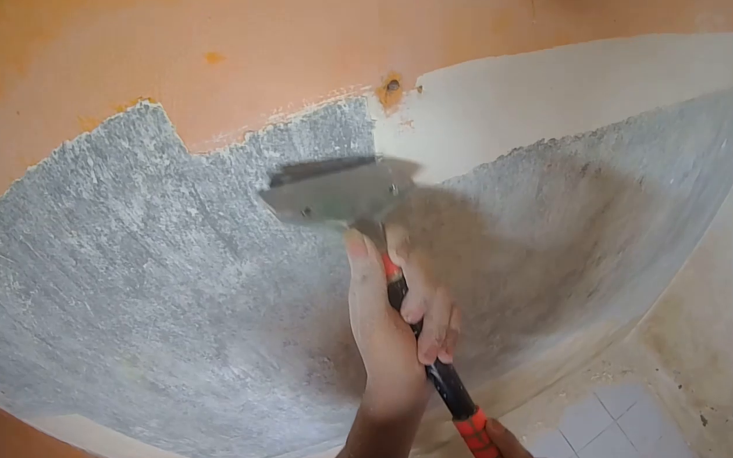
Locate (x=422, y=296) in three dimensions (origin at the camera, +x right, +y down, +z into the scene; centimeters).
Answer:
(3.5, 4.2, 22.1)

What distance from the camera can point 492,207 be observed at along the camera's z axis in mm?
343

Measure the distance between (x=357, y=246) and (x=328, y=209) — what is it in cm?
3.0

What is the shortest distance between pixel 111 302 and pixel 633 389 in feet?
8.31

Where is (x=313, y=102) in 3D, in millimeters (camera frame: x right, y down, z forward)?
(-34, -79, 214)

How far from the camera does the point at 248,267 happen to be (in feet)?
0.95

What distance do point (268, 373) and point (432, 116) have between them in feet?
1.18

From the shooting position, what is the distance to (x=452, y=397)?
231 mm

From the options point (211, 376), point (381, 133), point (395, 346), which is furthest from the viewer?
point (211, 376)

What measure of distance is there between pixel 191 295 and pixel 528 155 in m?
0.33

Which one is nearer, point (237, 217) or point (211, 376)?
point (237, 217)

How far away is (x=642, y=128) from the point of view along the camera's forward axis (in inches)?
13.63

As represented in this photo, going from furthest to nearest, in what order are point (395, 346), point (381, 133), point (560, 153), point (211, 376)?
point (211, 376) → point (560, 153) → point (381, 133) → point (395, 346)

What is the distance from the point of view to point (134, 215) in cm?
21.5

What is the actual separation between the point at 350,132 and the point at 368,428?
222mm

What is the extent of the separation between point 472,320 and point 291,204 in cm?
39.6

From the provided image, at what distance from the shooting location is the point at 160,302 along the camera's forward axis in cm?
27.9

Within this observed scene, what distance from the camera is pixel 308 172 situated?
0.23m

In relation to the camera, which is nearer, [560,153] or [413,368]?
[413,368]

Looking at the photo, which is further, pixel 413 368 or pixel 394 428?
pixel 394 428

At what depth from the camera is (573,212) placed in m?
0.42

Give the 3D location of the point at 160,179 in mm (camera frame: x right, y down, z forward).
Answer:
(-136, -31, 206)

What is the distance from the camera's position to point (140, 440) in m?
0.46
